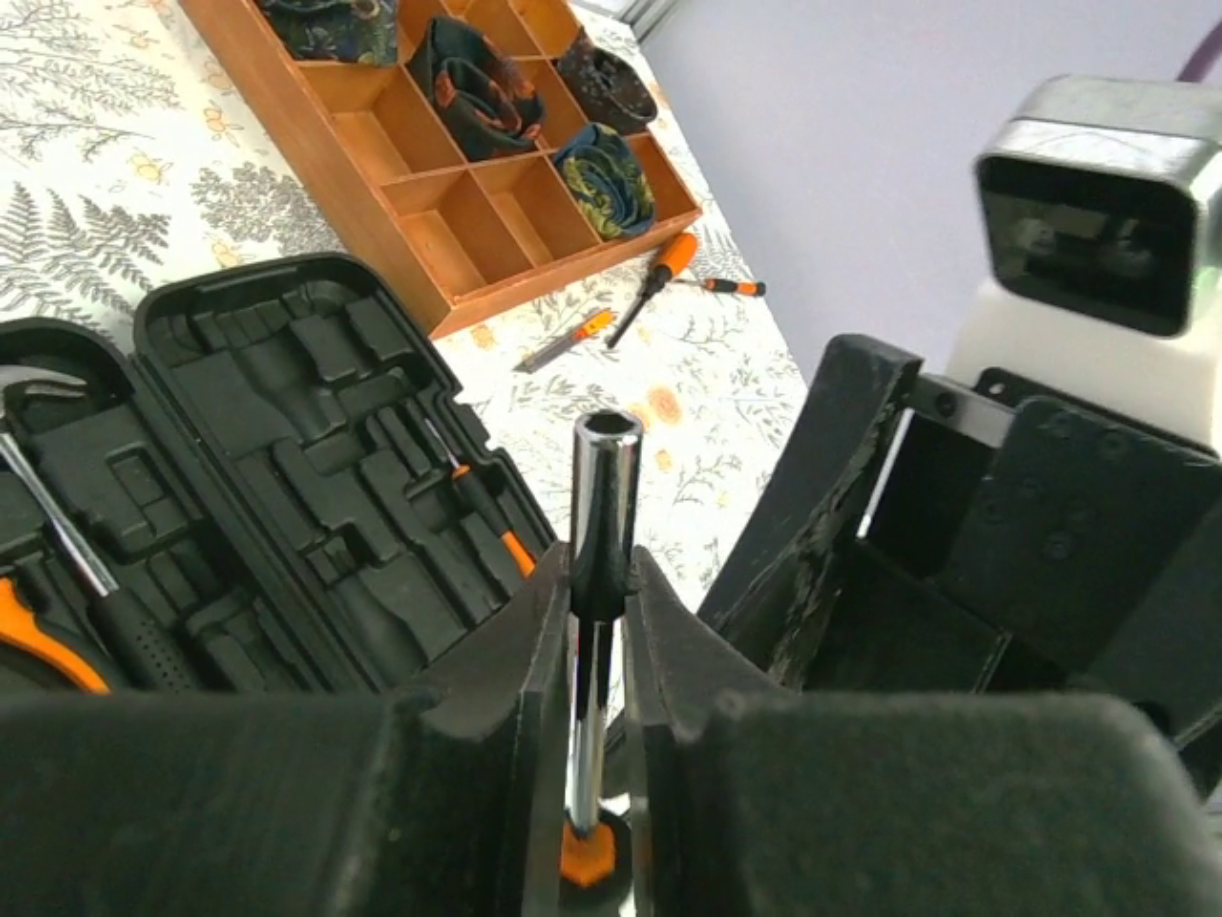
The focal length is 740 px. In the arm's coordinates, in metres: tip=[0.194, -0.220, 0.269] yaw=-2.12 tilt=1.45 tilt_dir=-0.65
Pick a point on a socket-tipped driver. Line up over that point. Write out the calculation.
Socket-tipped driver: pixel (608, 490)
Spot straight below the gripper: (242, 732)
Gap right in the image ~ -0.024 m (measured in the arm's xy plane; from this camera angle, the point appears right of the landing spot)
Gap up in the image ~ -0.007 m (measured in the arm's xy plane; from this camera angle, the point appears above the landing spot)
Image right, in the arm's axes = (cos(yaw), sin(yaw)) = (cos(-2.12), sin(-2.12)) = (-0.522, -0.853)
Image up, in the arm's axes = (-sin(yaw), cos(yaw)) = (0.853, -0.522)
Move = gap right * image right + gap up * image up = -0.024 * (-0.522, -0.853) + (-0.007) * (0.853, -0.522) = (0.007, 0.024) m
New position = tip + move = (0.194, -0.220) + (0.007, 0.024) = (0.201, -0.196) m
Distance to move = sqrt(0.007**2 + 0.024**2) = 0.025 m
Already lined up (within 0.02 m)? 0.025 >= 0.02, so no
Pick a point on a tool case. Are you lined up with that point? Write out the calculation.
Tool case: pixel (289, 440)
Spot straight below the gripper: (242, 732)
Gap right in the image ~ -0.009 m (measured in the arm's xy plane; from this camera angle, the point appears right of the landing spot)
Gap up in the image ~ 0.140 m
Image right, in the arm's axes = (cos(yaw), sin(yaw)) = (cos(-2.12), sin(-2.12)) = (-0.522, -0.853)
Image up, in the arm's axes = (-sin(yaw), cos(yaw)) = (0.853, -0.522)
Move = gap right * image right + gap up * image up = -0.009 * (-0.522, -0.853) + 0.140 * (0.853, -0.522) = (0.124, -0.065) m
New position = tip + move = (0.194, -0.220) + (0.124, -0.065) = (0.318, -0.285) m
Distance to move = sqrt(0.124**2 + (-0.065)**2) = 0.140 m
Lined up (within 0.02 m)? 0.140 >= 0.02, so no
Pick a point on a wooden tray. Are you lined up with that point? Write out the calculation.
Wooden tray: pixel (447, 220)
Spot straight below the gripper: (242, 732)
Gap right in the image ~ 0.059 m
Gap up in the image ~ 0.358 m
Image right, in the arm's axes = (cos(yaw), sin(yaw)) = (cos(-2.12), sin(-2.12)) = (-0.522, -0.853)
Image up, in the arm's axes = (-sin(yaw), cos(yaw)) = (0.853, -0.522)
Move = gap right * image right + gap up * image up = 0.059 * (-0.522, -0.853) + 0.358 * (0.853, -0.522) = (0.275, -0.237) m
New position = tip + move = (0.194, -0.220) + (0.275, -0.237) = (0.469, -0.457) m
Distance to move = sqrt(0.275**2 + (-0.237)**2) = 0.363 m
Lined up (within 0.02 m)? 0.363 >= 0.02, so no
